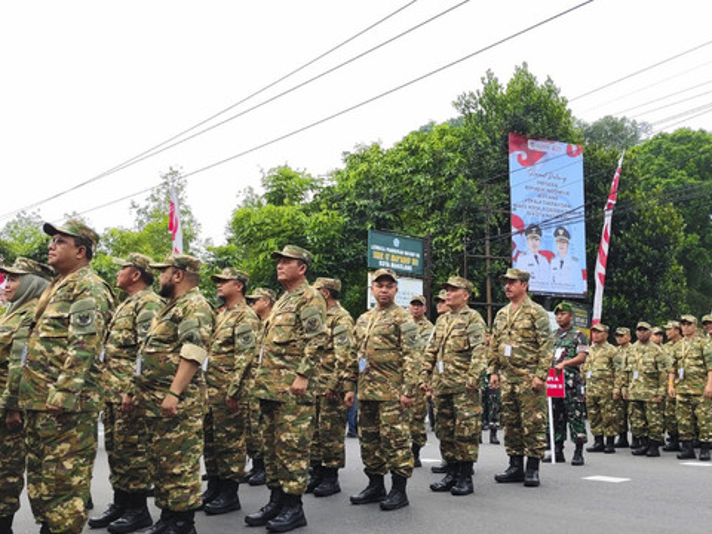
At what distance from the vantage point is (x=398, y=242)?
62.7 ft

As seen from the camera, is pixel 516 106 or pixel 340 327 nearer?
pixel 340 327

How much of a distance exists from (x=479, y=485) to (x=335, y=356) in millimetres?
2017

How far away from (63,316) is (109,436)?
1.66 m

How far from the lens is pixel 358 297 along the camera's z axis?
2714 centimetres

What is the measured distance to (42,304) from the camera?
15.0ft

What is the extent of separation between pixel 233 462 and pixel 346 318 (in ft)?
6.06

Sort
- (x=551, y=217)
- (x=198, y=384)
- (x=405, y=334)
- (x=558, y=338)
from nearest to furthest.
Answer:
(x=198, y=384) < (x=405, y=334) < (x=558, y=338) < (x=551, y=217)

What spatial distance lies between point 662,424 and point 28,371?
888 cm

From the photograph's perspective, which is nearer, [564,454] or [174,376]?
[174,376]

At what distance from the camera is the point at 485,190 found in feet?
76.8

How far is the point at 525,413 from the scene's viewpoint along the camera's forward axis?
6757mm

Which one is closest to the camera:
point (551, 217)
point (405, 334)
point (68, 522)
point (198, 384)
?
point (68, 522)

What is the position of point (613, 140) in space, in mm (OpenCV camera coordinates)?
(15497, -7647, 38983)

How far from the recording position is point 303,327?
17.5 ft

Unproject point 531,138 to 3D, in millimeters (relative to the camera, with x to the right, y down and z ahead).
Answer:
(6468, -4724, 24014)

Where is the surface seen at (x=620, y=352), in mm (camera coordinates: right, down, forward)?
(4366, 1407, 10667)

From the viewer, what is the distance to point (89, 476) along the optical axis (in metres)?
4.22

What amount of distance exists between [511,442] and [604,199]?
66.6 ft

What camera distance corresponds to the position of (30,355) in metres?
4.38

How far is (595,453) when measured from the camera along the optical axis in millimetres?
10085

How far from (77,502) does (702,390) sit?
27.7 ft

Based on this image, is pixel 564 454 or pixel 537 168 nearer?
pixel 564 454
